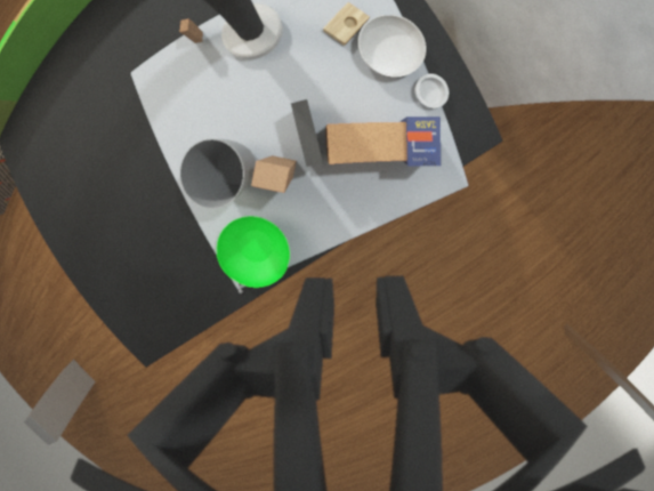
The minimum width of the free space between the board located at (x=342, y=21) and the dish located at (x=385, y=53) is 0.7 cm.
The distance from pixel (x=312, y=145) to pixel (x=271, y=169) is 6.8 cm.
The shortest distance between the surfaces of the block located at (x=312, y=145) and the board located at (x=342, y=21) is 10.9 cm.
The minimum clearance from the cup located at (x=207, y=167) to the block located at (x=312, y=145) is 6.7 cm.
